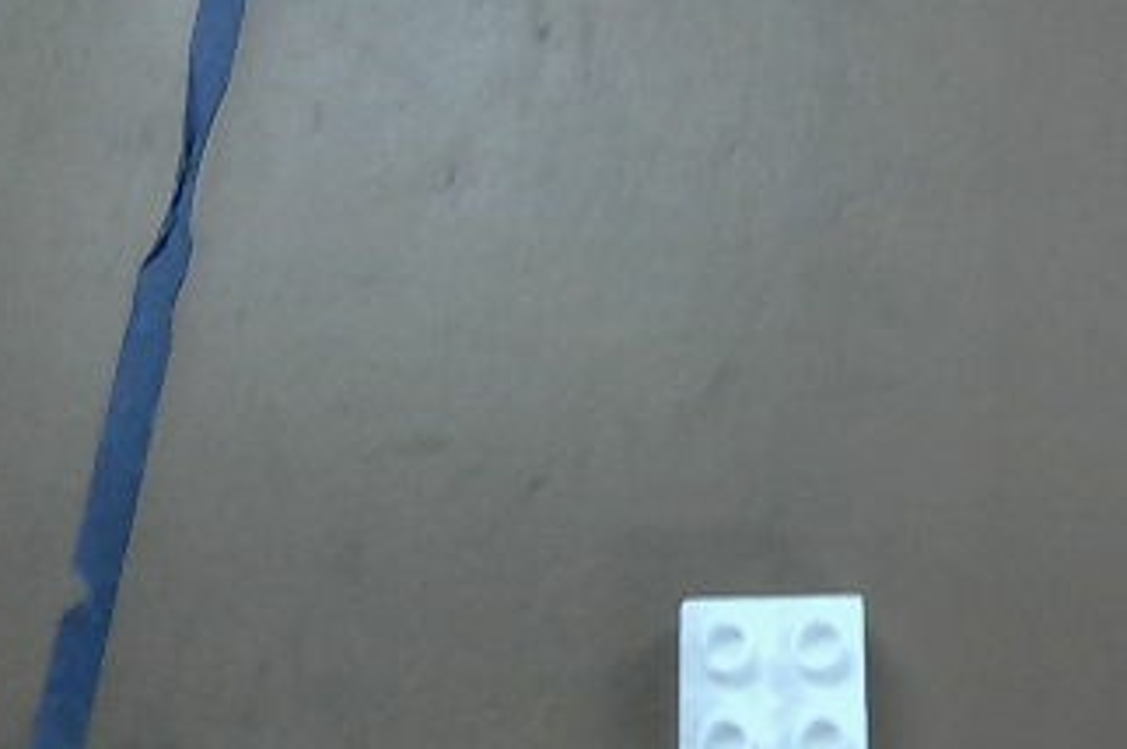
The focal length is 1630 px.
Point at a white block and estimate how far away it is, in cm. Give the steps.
Pixel: (771, 663)
Edge pixels: (680, 696), (866, 696)
Size in pixels = 866 - 680 = 186 px
Physical size ≈ 3.1 cm
Depth = focal length · physical size / size in pixels = 1630 · 3.1 / 186 = 27.2 cm
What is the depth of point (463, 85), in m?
0.34
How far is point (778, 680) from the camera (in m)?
0.27
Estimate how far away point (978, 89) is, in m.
0.33
